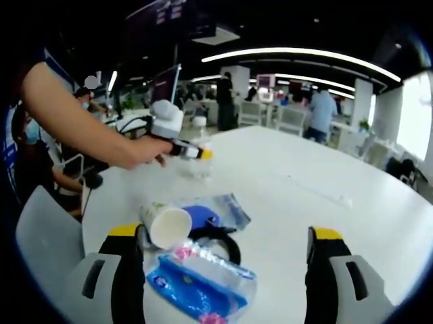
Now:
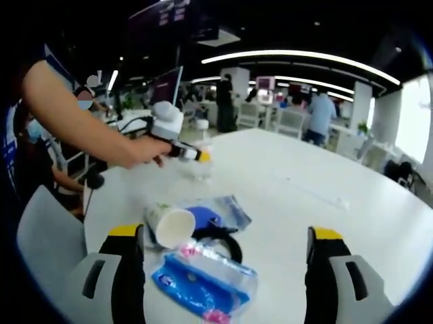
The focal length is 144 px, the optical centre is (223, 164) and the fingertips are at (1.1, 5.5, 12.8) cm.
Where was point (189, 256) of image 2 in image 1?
[185, 257]
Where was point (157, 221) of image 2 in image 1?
[151, 220]
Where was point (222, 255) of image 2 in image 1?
[219, 256]
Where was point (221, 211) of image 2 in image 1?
[219, 210]
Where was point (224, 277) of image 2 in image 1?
[220, 279]
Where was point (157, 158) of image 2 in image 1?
[159, 158]
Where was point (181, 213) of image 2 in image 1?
[177, 212]
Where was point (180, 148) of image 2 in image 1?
[181, 146]
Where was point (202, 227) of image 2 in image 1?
[199, 226]
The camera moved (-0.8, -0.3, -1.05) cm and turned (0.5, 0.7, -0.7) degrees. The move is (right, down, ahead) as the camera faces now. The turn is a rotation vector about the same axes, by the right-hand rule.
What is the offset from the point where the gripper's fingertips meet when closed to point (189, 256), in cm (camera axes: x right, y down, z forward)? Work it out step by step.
Same point in image 1: (185, 257)
Lens distortion: too large to triangulate
Depth by eye ≈ 15.1 cm
Right of the camera ≈ -4.2 cm
Down from the camera ≈ 11.7 cm
From the fingertips = (right, down, depth) - fingertips = (-4.2, 11.7, 15.1) - (1.1, 5.5, 12.8) = (-5.3, 6.2, 2.3) cm
Between the fingers? no
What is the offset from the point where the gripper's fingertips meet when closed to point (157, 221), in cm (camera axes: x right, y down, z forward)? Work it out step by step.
Same point in image 1: (151, 220)
Lens distortion: too large to triangulate
Depth by eye ≈ 19.2 cm
Right of the camera ≈ -10.2 cm
Down from the camera ≈ 8.8 cm
From the fingertips = (right, down, depth) - fingertips = (-10.2, 8.8, 19.2) - (1.1, 5.5, 12.8) = (-11.3, 3.3, 6.4) cm
Between the fingers? no
